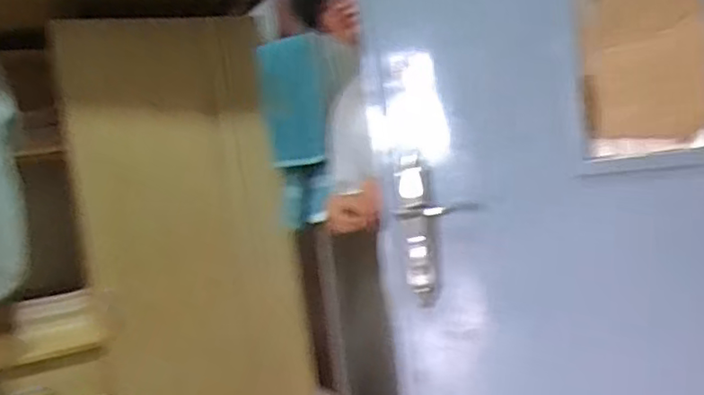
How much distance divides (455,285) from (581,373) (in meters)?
0.30

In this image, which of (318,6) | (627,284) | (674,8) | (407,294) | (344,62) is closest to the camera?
(674,8)

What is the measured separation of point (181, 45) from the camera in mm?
1748

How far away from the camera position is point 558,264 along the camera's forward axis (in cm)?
118.5

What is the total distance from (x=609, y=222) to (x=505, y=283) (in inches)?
8.94

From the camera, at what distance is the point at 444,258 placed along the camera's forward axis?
122.1 centimetres

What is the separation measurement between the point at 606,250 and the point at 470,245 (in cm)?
24.4

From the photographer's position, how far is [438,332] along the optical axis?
1.26 metres

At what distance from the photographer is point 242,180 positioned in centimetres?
191.0

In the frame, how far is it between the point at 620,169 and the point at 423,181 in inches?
13.59

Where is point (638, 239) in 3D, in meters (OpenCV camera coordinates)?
(0.502, 0.073, 1.098)

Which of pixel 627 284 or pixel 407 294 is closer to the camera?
pixel 627 284

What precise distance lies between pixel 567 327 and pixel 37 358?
4.796 ft

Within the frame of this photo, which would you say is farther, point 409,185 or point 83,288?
point 83,288

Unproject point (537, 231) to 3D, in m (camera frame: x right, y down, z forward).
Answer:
(0.344, 0.062, 1.164)

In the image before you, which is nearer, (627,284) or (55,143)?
(627,284)

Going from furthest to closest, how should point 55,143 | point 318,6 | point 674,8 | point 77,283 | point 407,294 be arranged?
point 77,283
point 55,143
point 318,6
point 407,294
point 674,8

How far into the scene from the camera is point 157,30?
5.556 ft

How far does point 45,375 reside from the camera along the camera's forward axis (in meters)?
1.80

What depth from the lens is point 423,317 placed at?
4.124 feet

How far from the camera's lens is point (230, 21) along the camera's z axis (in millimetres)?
1799

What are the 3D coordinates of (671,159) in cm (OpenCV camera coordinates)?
(50.1, -6.0, 98.4)

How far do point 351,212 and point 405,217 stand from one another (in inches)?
6.93
